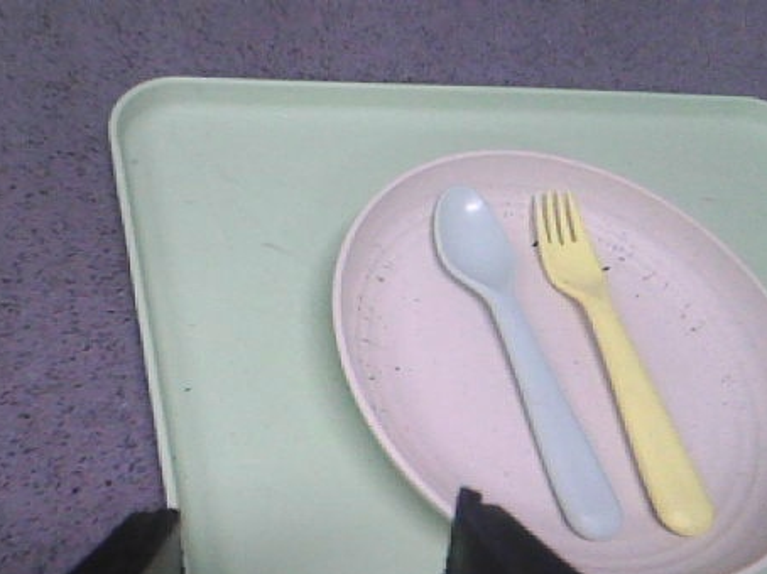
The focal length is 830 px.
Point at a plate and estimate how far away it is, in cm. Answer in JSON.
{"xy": [433, 387], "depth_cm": 32.3}
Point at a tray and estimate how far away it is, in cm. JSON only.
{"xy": [311, 549], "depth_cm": 27.9}
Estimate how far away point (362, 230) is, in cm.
32.9
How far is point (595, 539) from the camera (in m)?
0.298
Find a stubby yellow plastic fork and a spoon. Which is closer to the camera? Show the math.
Stubby yellow plastic fork: pixel (679, 502), depth ≈ 31.0 cm
Spoon: pixel (473, 249), depth ≈ 35.4 cm
Compare the depths: 31.0 < 35.4
Closer: stubby yellow plastic fork
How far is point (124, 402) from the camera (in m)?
0.294
